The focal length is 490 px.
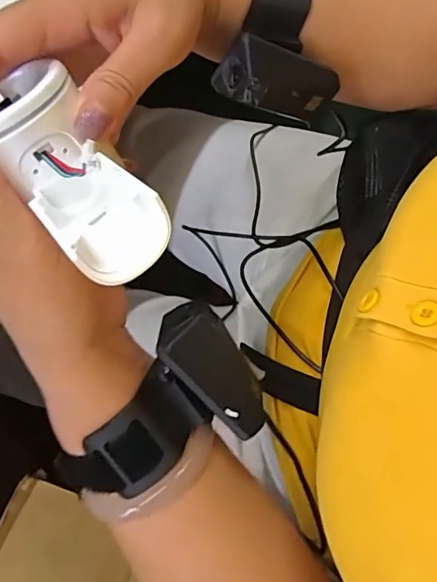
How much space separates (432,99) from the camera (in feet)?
1.035

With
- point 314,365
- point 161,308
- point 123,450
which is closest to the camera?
point 123,450

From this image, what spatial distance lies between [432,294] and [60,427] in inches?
7.01

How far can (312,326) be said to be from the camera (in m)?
0.367

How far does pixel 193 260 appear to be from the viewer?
56.5 centimetres

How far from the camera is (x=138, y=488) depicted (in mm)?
239

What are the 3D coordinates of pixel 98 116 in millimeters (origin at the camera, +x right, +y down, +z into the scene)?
(-48, -70, 188)

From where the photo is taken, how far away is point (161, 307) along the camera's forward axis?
54.1cm

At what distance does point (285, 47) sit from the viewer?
24.5 cm

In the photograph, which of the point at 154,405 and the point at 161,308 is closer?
the point at 154,405

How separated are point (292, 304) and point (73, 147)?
0.757 feet

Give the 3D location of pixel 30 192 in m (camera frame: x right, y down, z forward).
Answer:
(-0.075, -0.040, 0.191)

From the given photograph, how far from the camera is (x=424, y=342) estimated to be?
0.704 feet

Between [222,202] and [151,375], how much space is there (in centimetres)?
27.0

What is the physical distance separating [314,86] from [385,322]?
0.129 meters

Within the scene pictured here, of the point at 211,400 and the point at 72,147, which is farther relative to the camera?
the point at 211,400

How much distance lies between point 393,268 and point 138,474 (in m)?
0.151

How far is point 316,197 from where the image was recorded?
45.0 cm

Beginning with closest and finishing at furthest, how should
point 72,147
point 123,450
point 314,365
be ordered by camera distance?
point 72,147 → point 123,450 → point 314,365

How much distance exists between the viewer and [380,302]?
0.237 metres

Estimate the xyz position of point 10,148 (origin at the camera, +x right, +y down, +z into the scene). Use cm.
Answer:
(-7.9, -5.5, 18.0)

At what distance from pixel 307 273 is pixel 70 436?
0.215 metres
